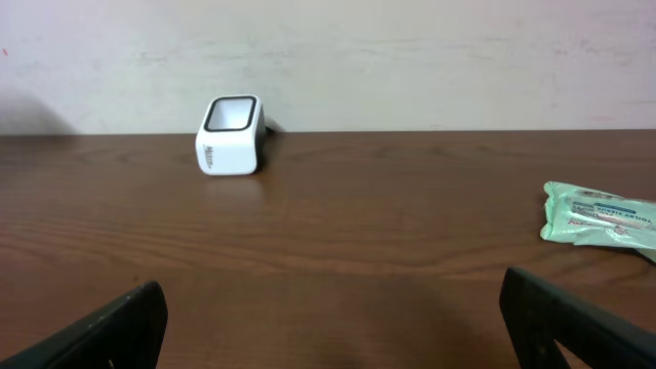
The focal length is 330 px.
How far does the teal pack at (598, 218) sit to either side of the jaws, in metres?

right: 0.265 m

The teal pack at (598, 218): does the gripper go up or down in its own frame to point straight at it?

down

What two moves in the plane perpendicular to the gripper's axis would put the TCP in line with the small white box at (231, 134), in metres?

left: 0.133 m; down: 0.060 m

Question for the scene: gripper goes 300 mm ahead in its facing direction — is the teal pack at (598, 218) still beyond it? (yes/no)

no

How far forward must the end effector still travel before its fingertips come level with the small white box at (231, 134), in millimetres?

376 mm

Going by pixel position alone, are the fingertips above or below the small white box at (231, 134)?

below

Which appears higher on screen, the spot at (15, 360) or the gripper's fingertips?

the gripper's fingertips

